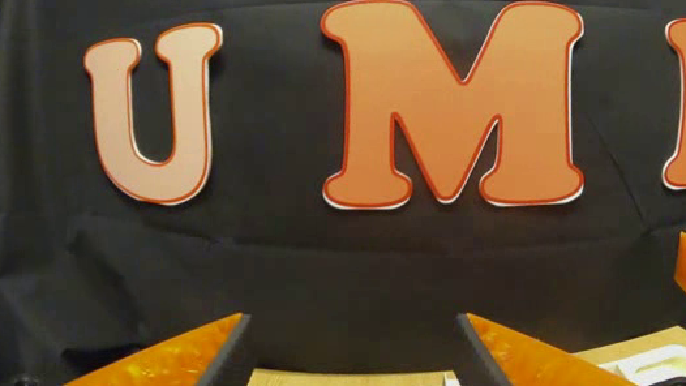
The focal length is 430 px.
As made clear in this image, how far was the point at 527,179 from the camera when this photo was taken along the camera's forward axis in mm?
515

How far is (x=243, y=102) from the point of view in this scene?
0.533 m

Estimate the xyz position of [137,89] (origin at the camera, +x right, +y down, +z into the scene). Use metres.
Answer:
(-0.310, -0.166, 0.552)

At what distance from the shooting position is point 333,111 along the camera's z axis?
20.79 inches

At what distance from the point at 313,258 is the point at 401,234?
0.420ft

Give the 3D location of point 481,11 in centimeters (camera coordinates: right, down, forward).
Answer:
(18.4, -26.4, 47.3)

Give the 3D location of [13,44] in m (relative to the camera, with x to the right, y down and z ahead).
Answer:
(-0.616, -0.279, 0.547)

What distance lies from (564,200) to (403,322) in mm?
308

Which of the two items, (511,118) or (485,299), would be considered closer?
(511,118)

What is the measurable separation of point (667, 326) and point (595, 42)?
1.938 feet

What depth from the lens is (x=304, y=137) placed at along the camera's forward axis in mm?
536

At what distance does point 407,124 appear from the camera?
51.2cm

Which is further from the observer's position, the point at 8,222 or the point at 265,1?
the point at 8,222

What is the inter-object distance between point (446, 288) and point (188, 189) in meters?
0.405

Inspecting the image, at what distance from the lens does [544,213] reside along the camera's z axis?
21.14 inches

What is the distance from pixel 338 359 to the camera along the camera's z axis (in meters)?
0.613

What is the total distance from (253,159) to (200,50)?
0.632 feet

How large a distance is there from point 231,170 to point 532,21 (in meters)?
0.469

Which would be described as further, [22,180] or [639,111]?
[22,180]

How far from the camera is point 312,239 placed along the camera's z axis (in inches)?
22.43

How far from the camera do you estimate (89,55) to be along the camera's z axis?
0.551 meters
